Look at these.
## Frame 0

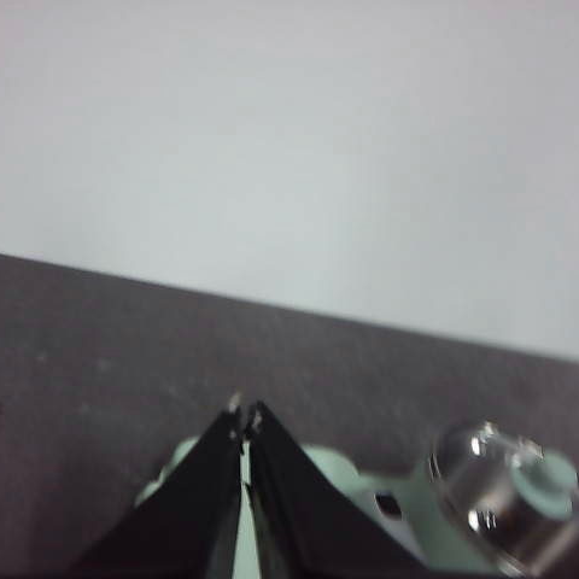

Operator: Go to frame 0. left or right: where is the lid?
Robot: right
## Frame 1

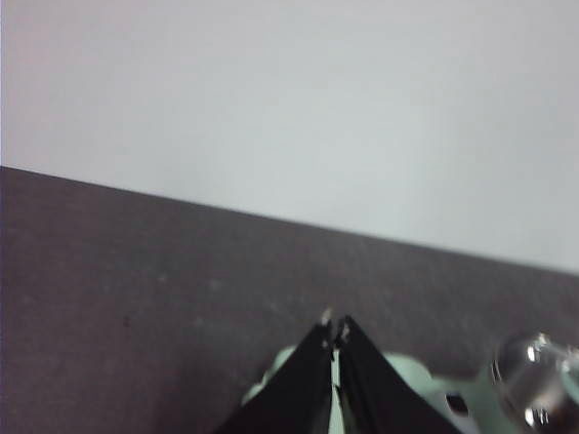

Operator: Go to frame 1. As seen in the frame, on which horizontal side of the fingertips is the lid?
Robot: right
